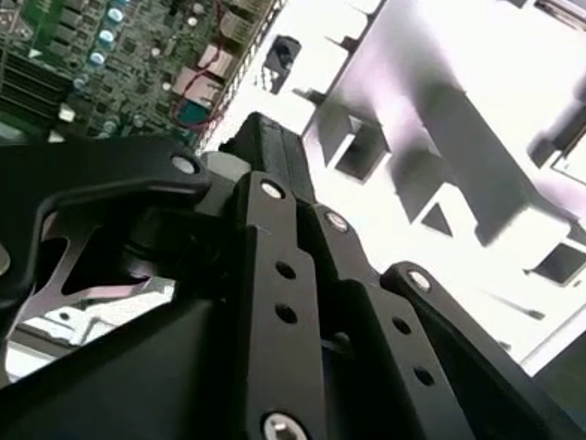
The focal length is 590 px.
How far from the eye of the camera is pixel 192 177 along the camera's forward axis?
11.4 centimetres

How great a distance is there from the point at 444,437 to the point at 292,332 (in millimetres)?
23

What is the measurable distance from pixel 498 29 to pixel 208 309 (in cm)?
32.7

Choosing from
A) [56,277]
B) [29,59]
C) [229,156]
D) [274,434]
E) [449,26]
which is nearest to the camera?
[274,434]

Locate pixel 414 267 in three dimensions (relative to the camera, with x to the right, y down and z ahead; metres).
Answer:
(0.025, 0.010, 0.130)

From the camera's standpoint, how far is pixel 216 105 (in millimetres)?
327

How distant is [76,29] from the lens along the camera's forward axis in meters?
0.326

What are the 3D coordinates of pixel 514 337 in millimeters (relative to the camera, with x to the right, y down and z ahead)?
(182, 96, 519)

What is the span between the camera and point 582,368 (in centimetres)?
177.0

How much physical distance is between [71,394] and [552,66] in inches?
14.88

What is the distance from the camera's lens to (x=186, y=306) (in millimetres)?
88

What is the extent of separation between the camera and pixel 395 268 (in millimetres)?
125

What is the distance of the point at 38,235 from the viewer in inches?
3.16

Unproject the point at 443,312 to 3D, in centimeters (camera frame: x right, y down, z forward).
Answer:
(2.8, 1.7, 11.8)

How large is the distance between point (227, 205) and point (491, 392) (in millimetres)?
58

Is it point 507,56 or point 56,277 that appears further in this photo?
point 507,56

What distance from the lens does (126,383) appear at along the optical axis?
0.070 m

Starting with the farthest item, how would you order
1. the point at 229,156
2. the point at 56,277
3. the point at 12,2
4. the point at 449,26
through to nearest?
the point at 449,26 → the point at 12,2 → the point at 229,156 → the point at 56,277

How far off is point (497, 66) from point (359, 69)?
84mm

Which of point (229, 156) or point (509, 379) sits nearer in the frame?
point (509, 379)

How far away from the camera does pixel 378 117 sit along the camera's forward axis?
38.9 centimetres

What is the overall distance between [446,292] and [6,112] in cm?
31.8

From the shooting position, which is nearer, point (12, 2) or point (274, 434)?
point (274, 434)
